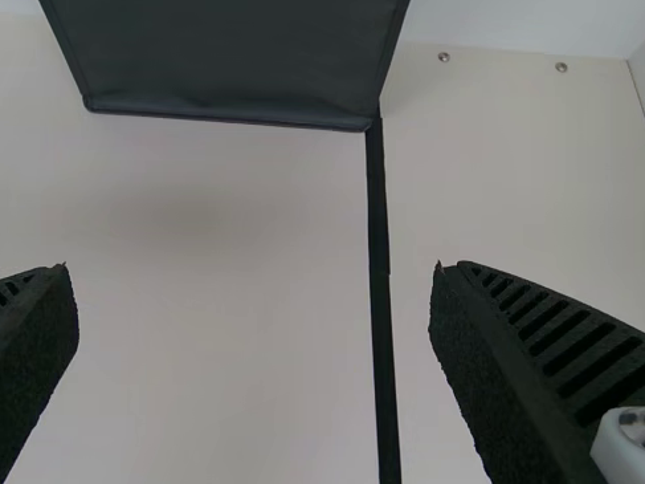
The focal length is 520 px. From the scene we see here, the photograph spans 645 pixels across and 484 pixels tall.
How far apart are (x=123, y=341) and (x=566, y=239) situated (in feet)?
1.39

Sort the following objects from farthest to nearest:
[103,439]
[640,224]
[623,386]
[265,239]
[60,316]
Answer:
1. [640,224]
2. [265,239]
3. [103,439]
4. [60,316]
5. [623,386]

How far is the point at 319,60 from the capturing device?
46.3cm

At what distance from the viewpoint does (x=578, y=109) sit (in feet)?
1.95

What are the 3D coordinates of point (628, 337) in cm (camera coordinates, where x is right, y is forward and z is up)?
(4.7, 8.2, -1.5)

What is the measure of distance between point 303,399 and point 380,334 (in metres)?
0.09

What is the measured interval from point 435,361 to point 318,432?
117mm

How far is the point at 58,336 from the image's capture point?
10.2 centimetres

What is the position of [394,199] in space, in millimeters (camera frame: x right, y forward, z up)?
(69, 515, 41)

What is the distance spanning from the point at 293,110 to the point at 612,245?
0.34m

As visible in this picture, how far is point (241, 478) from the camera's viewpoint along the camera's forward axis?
0.39 m

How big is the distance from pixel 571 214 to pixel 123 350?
0.44 metres

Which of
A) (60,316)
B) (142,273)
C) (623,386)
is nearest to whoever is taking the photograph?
(623,386)

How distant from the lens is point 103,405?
1.314 feet

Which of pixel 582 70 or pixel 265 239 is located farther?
pixel 582 70

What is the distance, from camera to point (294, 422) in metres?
0.41

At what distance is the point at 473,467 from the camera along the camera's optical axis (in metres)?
0.42

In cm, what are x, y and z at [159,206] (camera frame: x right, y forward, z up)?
(-15.4, 48.2, 3.4)

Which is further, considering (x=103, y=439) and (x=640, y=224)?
(x=640, y=224)

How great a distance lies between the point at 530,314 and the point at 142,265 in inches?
16.21

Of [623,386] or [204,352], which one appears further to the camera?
[204,352]

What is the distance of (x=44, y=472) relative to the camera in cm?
37.5

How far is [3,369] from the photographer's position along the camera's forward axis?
80mm
